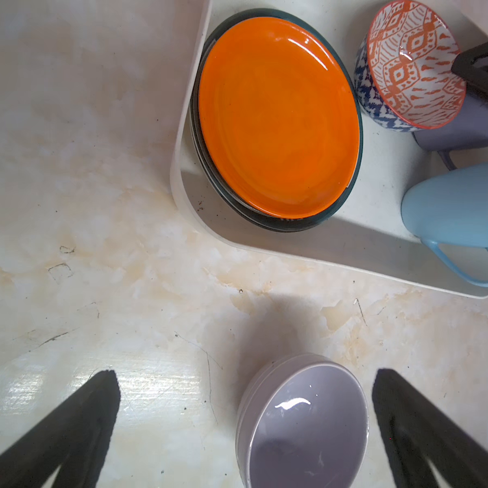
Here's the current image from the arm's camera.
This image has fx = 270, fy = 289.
Horizontally in the image, the glossy round orange plate @ x=278, y=109 is, relative to the light-blue mug @ x=481, y=205, to the left.
The answer for where the glossy round orange plate @ x=278, y=109 is vertically in the image relative to the light-blue mug @ x=481, y=205 is up.
